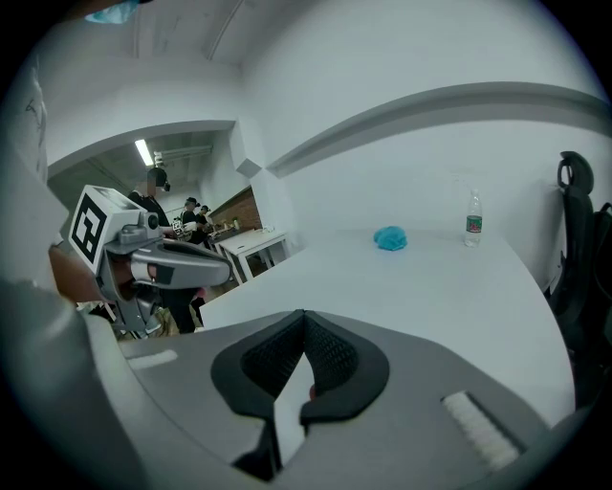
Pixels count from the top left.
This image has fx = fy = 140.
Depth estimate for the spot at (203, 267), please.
5.1 in

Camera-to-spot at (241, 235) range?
74.9 in

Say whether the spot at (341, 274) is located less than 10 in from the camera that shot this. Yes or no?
no

